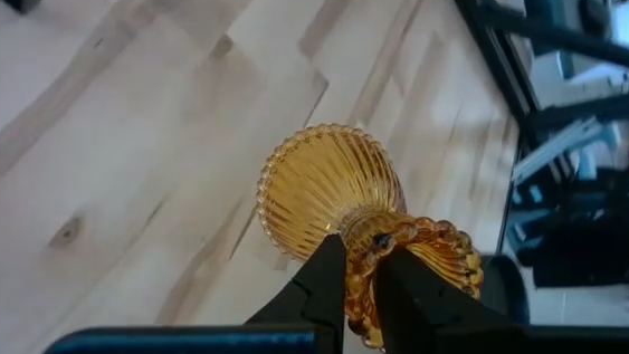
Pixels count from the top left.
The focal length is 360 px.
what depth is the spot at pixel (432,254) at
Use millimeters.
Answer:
108 mm
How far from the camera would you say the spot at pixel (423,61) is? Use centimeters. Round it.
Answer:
42 cm
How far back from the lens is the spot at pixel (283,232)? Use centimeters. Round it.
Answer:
14 cm
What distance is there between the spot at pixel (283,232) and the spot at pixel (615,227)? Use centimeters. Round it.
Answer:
77 cm
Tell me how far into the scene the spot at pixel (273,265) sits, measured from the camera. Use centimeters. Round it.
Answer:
26 cm
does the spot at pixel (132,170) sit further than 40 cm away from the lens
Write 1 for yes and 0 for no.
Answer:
0
